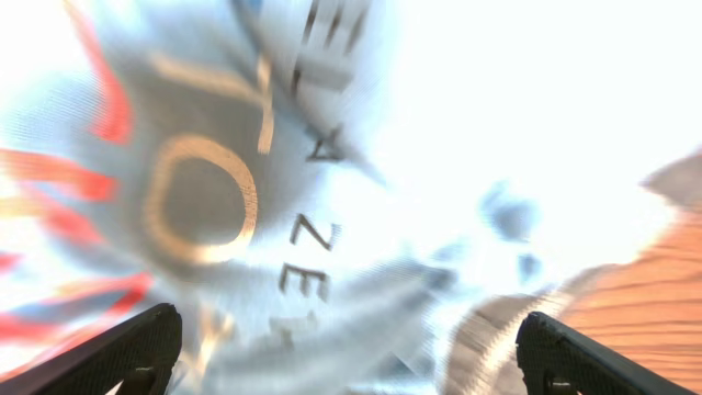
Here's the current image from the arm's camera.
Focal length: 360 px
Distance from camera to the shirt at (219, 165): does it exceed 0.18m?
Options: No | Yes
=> No
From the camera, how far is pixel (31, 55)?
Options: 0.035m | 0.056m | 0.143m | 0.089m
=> 0.089m
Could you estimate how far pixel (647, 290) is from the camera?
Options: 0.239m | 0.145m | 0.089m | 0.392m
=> 0.239m
